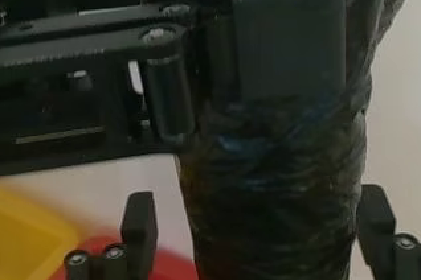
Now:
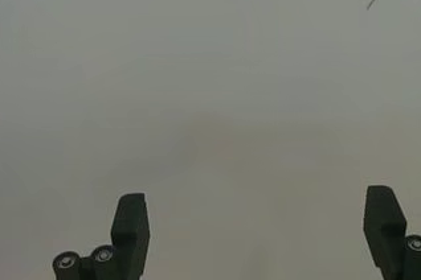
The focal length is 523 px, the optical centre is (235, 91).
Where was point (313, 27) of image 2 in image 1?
out of view
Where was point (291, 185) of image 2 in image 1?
out of view
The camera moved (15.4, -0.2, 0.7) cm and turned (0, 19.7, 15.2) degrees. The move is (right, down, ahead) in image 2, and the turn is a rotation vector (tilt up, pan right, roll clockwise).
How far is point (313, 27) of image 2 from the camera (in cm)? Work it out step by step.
Match in image 1: out of view, so can't triangulate
Depth by eye ≈ 22.9 cm
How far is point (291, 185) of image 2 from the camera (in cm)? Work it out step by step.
Match in image 1: out of view, so can't triangulate
Depth by eye ≈ 27.3 cm
